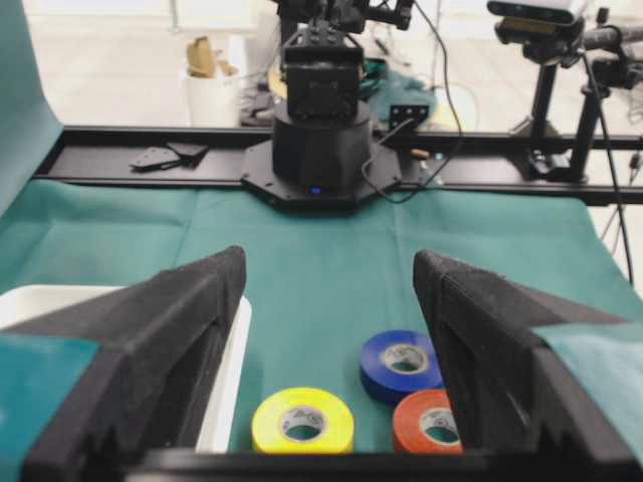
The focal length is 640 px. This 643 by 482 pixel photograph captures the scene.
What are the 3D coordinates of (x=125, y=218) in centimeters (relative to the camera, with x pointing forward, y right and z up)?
(75.1, -21.9, 2.1)

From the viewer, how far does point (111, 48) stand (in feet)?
10.154

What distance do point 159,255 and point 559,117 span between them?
658 millimetres

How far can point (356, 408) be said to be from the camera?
50.0 centimetres

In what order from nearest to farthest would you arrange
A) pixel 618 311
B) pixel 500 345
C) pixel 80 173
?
pixel 500 345
pixel 618 311
pixel 80 173

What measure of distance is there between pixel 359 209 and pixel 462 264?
63.8 cm

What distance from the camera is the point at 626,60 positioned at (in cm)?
74.5

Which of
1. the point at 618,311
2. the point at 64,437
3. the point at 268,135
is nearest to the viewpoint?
the point at 64,437

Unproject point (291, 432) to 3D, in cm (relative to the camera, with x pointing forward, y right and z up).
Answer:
(47.9, -1.4, -14.7)

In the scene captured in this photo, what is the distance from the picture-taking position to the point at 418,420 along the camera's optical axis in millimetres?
468

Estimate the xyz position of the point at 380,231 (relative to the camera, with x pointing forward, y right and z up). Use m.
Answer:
(0.736, 0.079, 0.005)

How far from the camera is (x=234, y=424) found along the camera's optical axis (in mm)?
483

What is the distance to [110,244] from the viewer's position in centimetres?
70.1

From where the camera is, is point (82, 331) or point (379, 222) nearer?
point (82, 331)

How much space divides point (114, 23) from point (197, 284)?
355.1 centimetres

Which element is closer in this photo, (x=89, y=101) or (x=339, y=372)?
(x=339, y=372)

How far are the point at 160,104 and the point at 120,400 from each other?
94.71 inches

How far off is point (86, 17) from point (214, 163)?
2850mm

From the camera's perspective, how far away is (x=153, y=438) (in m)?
0.121

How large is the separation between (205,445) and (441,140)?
2.046 ft

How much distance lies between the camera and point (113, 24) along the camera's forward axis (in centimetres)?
334.6

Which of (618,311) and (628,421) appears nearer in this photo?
(628,421)

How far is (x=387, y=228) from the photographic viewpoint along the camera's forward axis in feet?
2.438
